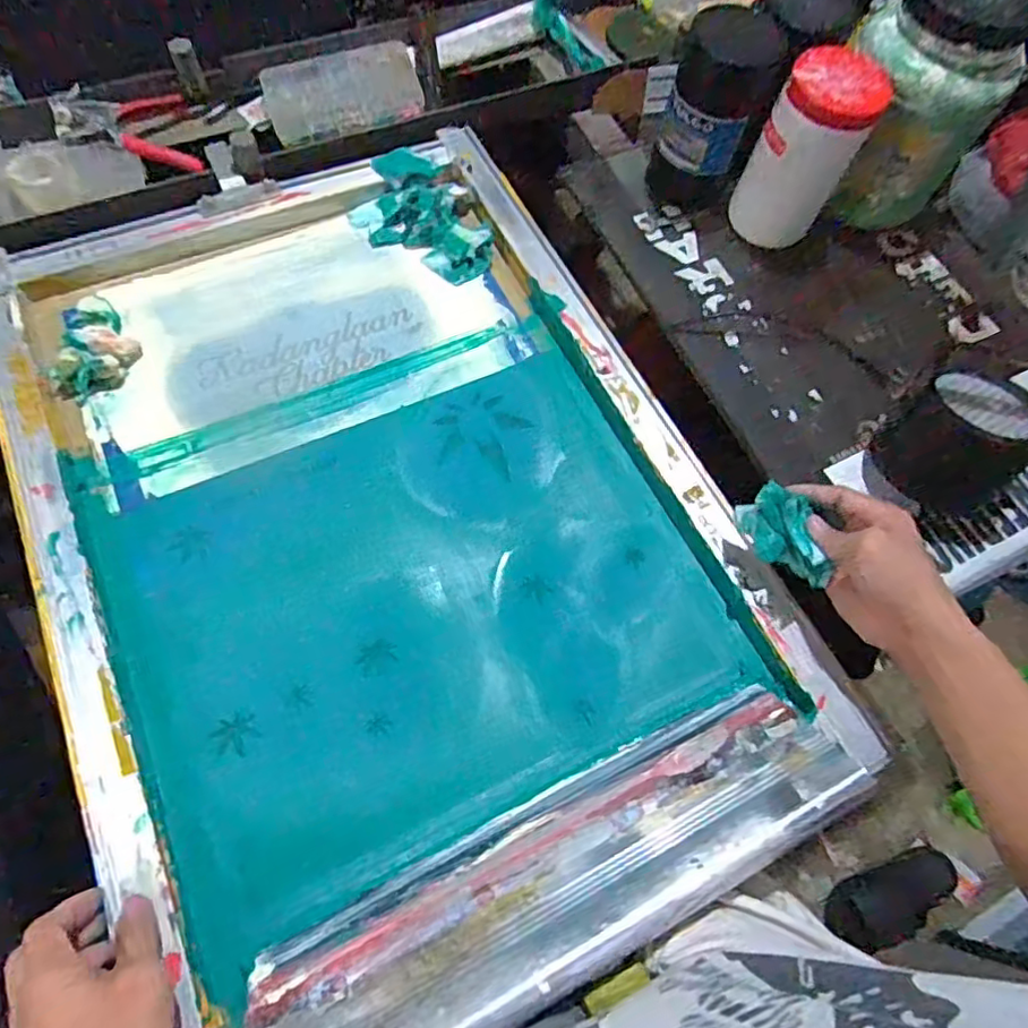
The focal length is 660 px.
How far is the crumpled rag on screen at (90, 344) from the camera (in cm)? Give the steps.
Edge pixels: (83, 298), (83, 403)
Real size ≈ 9.5 cm
Size in pixels = 403 - 298 = 105 px
Depth = focal length · real size / size in pixels = 660 · 9.5 / 105 = 59.7 cm
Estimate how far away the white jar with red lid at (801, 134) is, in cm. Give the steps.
Edge pixels: (861, 54), (742, 240)
Real size ≈ 22.3 cm
Size in pixels = √((861 - 742)² + (240 - 54)²) = 221 px
Depth = focal length · real size / size in pixels = 660 · 22.3 / 221 = 66.6 cm
